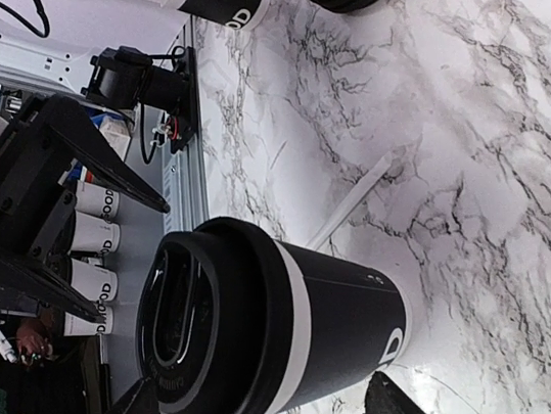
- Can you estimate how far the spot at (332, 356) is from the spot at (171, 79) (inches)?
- approx. 18.5 inches
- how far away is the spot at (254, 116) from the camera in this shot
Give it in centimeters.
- approx. 35.1 centimeters
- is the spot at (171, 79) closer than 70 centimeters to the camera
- yes
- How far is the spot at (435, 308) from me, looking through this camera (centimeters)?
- approx. 17.1 centimeters
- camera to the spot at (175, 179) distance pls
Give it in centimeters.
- approx. 48.4 centimeters
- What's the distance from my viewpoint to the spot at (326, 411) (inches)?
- approx. 8.2 inches
